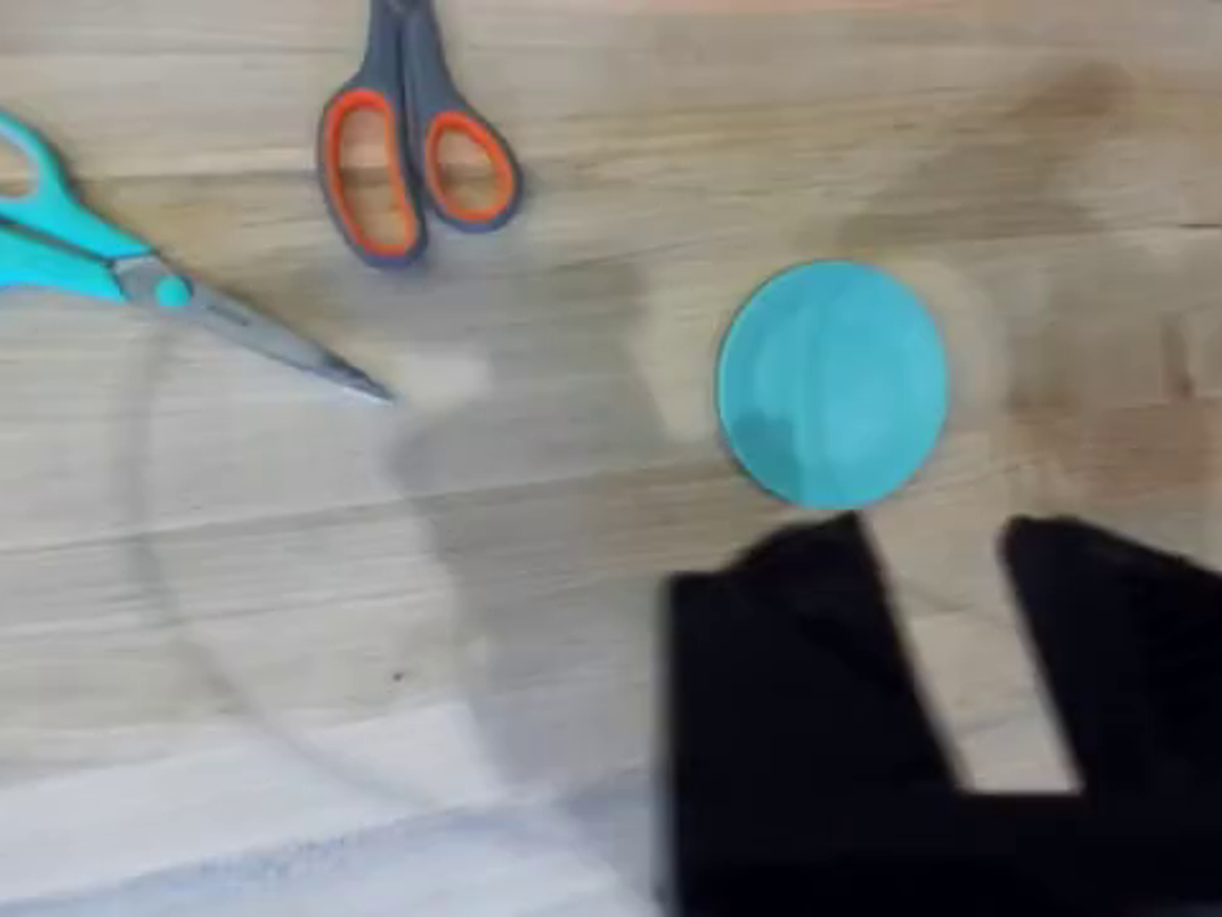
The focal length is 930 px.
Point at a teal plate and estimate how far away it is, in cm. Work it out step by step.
Location: (836, 347)
Edges: (719, 384), (945, 384)
Size in the image = 945 - 719 = 226 px
True size ~ 11.2 cm
Distance = focal length * true size / size in the image = 930 * 11.2 / 226 = 46.1 cm
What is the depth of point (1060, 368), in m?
0.47
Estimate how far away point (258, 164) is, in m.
0.37
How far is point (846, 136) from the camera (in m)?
0.43
